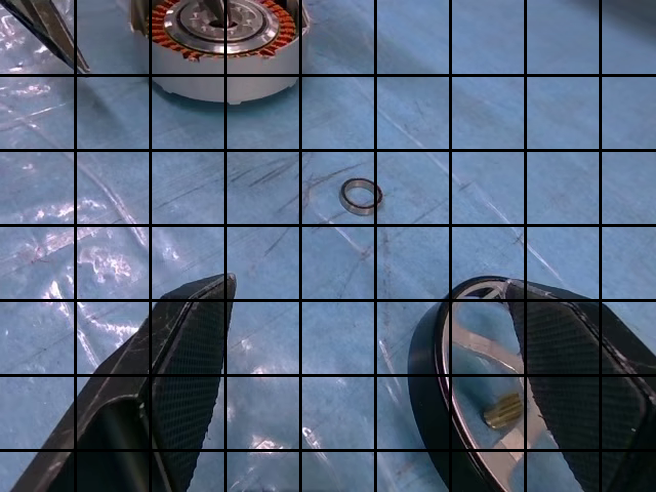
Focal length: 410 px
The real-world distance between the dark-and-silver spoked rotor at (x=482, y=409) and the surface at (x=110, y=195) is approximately 0.17 m.
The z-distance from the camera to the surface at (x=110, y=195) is 0.17 m.
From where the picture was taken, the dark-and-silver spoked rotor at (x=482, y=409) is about 0.14 m away.
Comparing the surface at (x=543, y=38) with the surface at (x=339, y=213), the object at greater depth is the surface at (x=543, y=38).
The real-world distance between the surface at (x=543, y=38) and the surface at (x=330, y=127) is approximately 0.21 m.
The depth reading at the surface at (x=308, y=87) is 0.23 m.
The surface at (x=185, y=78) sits 0.20 m from the camera.
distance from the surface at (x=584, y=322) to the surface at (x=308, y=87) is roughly 0.19 m
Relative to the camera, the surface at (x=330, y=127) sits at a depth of 0.21 m.
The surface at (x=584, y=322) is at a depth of 0.07 m.
